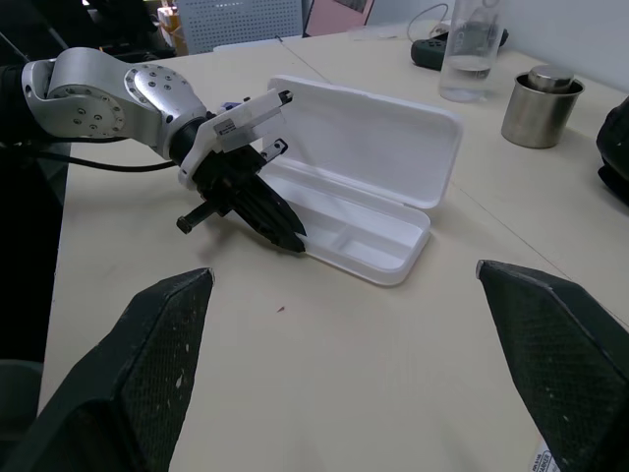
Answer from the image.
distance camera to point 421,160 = 13.3 inches.
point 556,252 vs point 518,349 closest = Point 518,349.
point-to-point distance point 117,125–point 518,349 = 13.1 inches.
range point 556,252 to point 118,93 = 15.7 inches.
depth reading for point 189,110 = 12.6 inches.
